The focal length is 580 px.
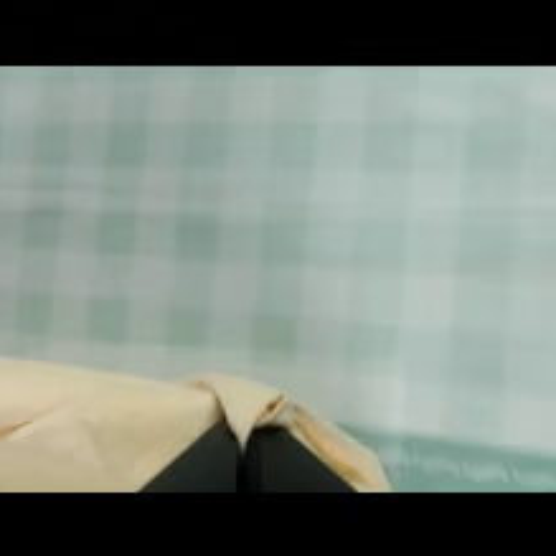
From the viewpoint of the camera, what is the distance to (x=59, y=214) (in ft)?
1.830

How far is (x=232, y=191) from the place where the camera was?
1.713ft

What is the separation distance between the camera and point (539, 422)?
0.440 metres

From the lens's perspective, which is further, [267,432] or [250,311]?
[250,311]

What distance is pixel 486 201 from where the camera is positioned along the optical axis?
0.473 meters

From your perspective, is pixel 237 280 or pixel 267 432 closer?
pixel 267 432

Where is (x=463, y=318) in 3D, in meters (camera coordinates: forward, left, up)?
(0.463, -0.144, -0.032)

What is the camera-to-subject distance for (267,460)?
5.83 inches

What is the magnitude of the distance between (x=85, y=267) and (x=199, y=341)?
5.39 inches

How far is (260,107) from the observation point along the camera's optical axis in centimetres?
52.6

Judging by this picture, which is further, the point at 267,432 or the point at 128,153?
the point at 128,153

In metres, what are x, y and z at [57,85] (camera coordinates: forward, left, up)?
(0.576, 0.219, 0.191)

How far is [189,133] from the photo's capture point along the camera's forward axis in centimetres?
53.9

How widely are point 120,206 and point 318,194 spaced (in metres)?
0.188

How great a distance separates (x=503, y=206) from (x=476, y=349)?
0.113m

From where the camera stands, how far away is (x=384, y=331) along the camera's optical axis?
475 millimetres

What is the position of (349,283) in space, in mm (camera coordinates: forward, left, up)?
(486, -58, -4)

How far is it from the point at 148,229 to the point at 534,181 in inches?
12.76

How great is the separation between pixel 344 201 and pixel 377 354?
0.427 feet

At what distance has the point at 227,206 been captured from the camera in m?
0.521

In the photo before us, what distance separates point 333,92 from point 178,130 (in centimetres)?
14.4
